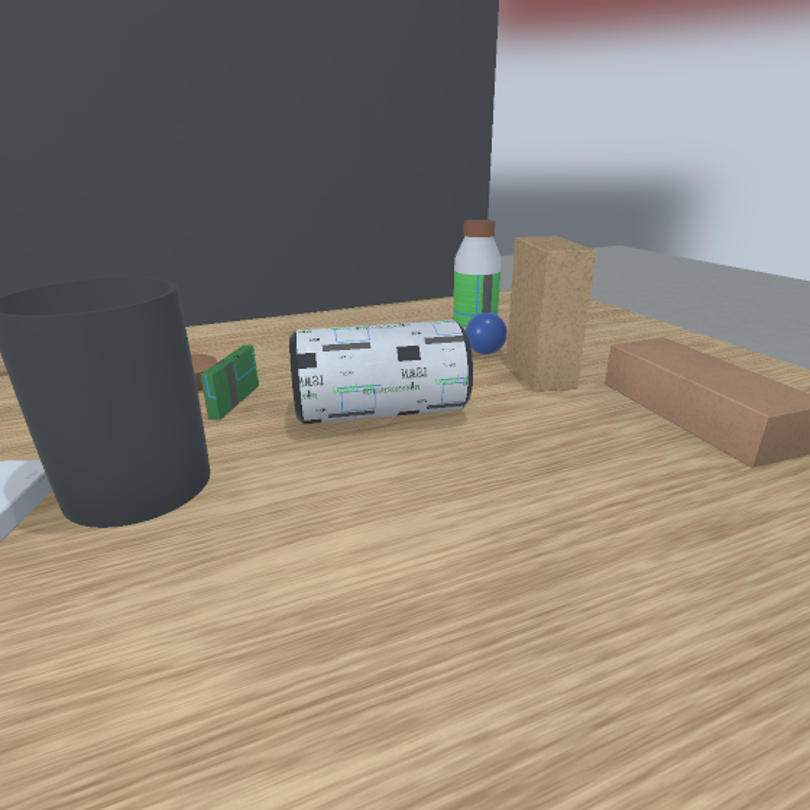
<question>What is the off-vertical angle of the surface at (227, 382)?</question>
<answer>0 degrees</answer>
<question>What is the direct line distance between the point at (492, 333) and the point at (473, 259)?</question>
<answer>7.9 cm</answer>
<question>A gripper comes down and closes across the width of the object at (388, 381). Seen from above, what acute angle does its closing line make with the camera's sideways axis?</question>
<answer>80 degrees</answer>
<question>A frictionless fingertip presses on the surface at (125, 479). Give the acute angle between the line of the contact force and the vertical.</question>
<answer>88 degrees</answer>
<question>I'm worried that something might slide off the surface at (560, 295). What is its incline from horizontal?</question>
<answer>90 degrees</answer>
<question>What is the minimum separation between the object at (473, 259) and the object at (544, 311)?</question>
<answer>5.2 cm</answer>
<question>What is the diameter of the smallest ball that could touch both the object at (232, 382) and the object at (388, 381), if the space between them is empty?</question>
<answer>4.5 cm</answer>
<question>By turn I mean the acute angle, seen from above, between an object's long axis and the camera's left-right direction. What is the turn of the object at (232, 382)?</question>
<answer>79 degrees</answer>
